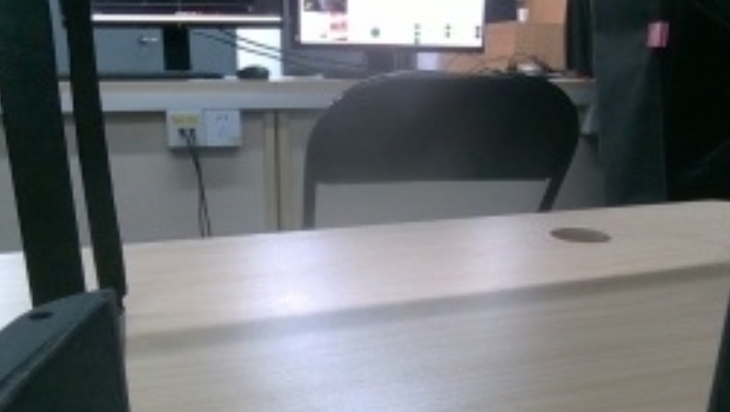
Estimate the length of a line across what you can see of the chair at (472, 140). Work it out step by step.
Actual span ≈ 43.0 cm
Endpoints: (308, 153), (576, 133)
Span in pixels = √((576 − 308)² + (153 − 133)²) = 269 px
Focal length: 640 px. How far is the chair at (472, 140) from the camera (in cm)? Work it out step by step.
Distance = focal length × actual span / span in pixels = 640 × 43.0 / 269 = 102.3 cm
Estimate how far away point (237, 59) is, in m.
1.923
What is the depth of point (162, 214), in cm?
149.0
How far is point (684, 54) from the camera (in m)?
1.411
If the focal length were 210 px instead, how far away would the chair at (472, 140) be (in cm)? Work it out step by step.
Distance = focal length × actual span / span in pixels = 210 × 43.0 / 269 = 33.6 cm
